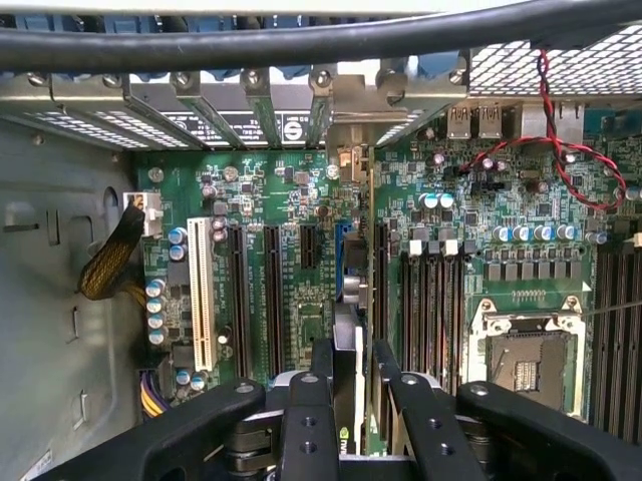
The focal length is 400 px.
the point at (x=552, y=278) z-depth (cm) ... 24
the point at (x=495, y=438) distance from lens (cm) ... 10
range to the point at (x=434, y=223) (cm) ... 23
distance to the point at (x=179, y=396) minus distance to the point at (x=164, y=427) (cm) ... 14
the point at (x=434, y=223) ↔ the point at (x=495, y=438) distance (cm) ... 15
